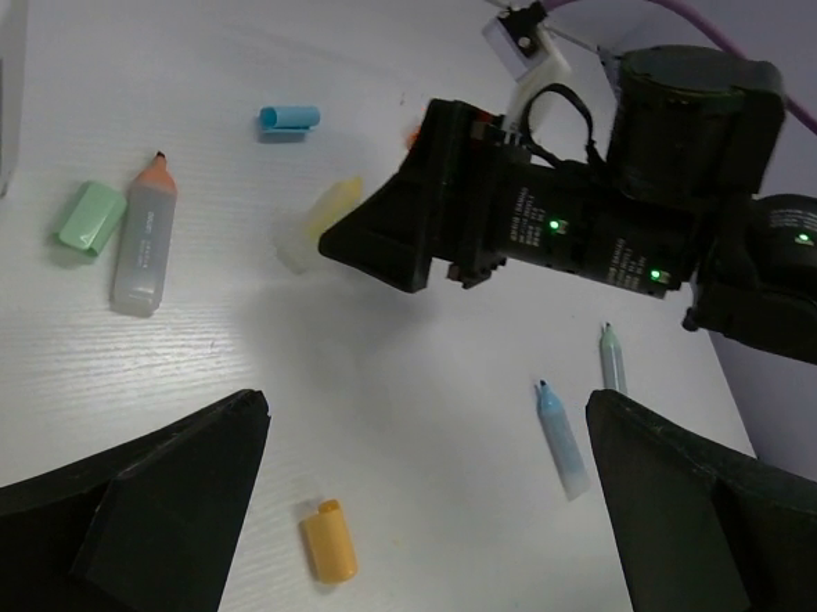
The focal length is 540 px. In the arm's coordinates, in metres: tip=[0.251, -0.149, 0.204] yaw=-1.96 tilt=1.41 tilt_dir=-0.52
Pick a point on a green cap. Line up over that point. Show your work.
Green cap: pixel (90, 218)
Where the gripper would land: (212, 504)
Error right in the picture ≈ -0.096 m
Error up in the picture ≈ 0.136 m
Picture right, in the arm's axes = (cos(yaw), sin(yaw)) = (cos(-1.96), sin(-1.96)) = (-0.379, -0.925)
Picture up, in the arm's axes = (-sin(yaw), cos(yaw)) = (0.925, -0.379)
Move = error right · picture right + error up · picture up = -0.096 · (-0.379, -0.925) + 0.136 · (0.925, -0.379) = (0.162, 0.037) m
Goal = tip + move = (0.251, -0.149) + (0.162, 0.037) = (0.413, -0.112) m
Length of the move = √(0.162² + 0.037²) = 0.166 m
Lined up before the move (within 0.02 m)? 0.166 ≥ 0.02, so no
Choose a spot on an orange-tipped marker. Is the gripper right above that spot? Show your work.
Orange-tipped marker: pixel (139, 236)
Where the gripper would land: (212, 504)
Error right in the picture ≈ -0.071 m
Error up in the picture ≈ 0.137 m
Picture right, in the arm's axes = (cos(yaw), sin(yaw)) = (cos(-1.96), sin(-1.96)) = (-0.379, -0.925)
Picture up, in the arm's axes = (-sin(yaw), cos(yaw)) = (0.925, -0.379)
Move = error right · picture right + error up · picture up = -0.071 · (-0.379, -0.925) + 0.137 · (0.925, -0.379) = (0.154, 0.014) m
Goal = tip + move = (0.251, -0.149) + (0.154, 0.014) = (0.405, -0.135) m
Length of the move = √(0.154² + 0.014²) = 0.155 m
Lined up (within 0.02 m)? 0.155 ≥ 0.02, so no
